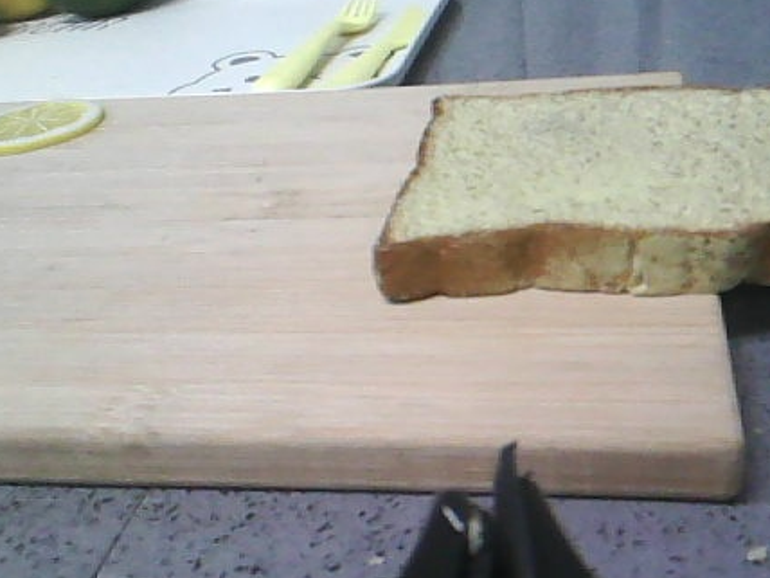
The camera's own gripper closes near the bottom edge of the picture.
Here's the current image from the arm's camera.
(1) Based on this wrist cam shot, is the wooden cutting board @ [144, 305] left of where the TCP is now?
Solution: Yes.
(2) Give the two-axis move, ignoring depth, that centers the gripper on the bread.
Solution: Right: 45 millimetres / up: 13 millimetres.
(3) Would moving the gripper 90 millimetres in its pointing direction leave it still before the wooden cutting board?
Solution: Yes.
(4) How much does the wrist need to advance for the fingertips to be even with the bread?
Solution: 158 millimetres.
